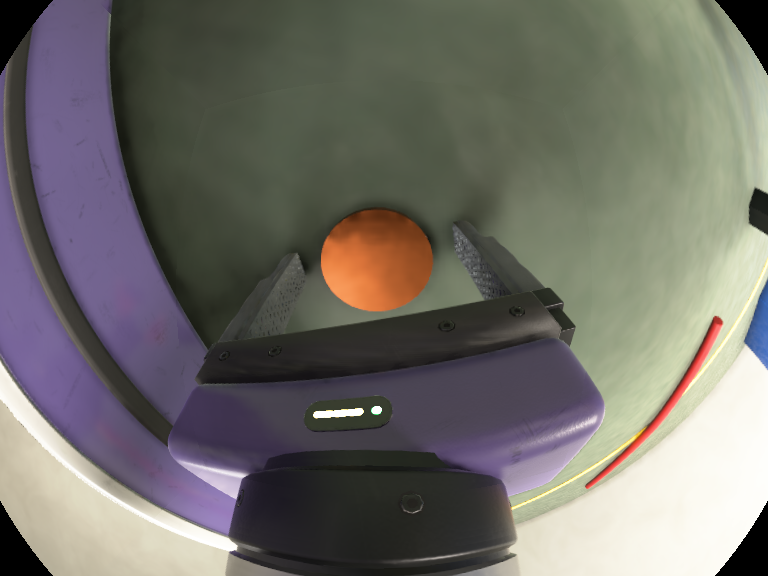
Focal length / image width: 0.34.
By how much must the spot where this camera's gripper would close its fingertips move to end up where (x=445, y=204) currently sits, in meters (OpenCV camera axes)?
(0.048, -0.032, -0.012)

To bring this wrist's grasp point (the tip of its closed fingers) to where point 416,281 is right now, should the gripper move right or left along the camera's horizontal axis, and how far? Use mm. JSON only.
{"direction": "right", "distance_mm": 29}

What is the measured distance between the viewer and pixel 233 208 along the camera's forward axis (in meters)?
0.168

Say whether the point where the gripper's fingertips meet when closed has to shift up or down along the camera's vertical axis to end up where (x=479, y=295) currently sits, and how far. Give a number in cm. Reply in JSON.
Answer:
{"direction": "down", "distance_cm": 3.2}

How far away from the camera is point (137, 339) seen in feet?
0.363

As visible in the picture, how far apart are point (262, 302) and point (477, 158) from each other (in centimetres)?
15.9

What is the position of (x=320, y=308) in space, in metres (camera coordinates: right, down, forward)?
(-0.053, 0.017, 0.214)

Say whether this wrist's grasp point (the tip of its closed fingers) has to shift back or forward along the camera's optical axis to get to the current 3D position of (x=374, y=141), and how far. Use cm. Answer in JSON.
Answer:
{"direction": "back", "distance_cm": 3.4}

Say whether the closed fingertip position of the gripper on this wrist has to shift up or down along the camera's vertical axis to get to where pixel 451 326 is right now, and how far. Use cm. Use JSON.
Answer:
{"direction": "down", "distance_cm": 3.6}

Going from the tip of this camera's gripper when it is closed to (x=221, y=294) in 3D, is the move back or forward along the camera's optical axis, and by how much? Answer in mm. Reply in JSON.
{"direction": "forward", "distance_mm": 22}

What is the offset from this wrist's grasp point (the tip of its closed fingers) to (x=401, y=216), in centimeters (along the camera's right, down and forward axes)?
(1.7, -2.1, -1.5)

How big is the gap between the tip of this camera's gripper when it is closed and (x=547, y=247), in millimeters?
141

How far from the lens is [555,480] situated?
0.614 m

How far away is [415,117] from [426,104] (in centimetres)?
1.2

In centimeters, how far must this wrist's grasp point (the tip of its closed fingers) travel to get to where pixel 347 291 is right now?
3.8

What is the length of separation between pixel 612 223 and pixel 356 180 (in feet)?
0.749

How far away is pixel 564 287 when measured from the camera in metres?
0.208

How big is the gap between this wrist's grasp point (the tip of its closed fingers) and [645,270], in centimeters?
30.8

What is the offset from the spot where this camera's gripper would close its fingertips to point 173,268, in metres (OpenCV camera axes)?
(-0.190, 0.008, 0.007)

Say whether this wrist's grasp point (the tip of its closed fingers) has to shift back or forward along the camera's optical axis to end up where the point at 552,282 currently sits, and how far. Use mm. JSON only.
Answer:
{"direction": "forward", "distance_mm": 21}
